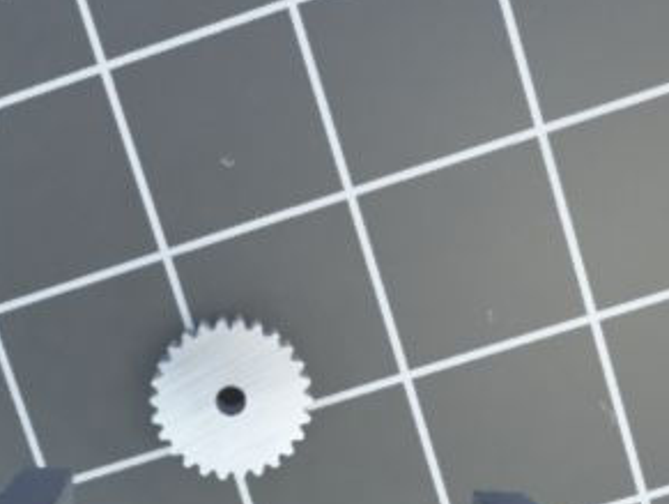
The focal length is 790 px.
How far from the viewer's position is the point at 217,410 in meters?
0.205

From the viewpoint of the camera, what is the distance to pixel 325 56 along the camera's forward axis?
218mm

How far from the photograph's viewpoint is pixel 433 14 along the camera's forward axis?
22.2 centimetres

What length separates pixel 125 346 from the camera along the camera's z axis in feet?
0.698

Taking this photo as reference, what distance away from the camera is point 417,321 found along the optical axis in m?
0.224

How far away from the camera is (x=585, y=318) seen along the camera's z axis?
23.0 centimetres

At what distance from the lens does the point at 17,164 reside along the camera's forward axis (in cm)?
20.8

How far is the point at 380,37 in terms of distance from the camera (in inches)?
8.67

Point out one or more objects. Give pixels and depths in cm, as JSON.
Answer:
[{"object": "gear", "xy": [235, 424], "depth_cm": 20.5}]
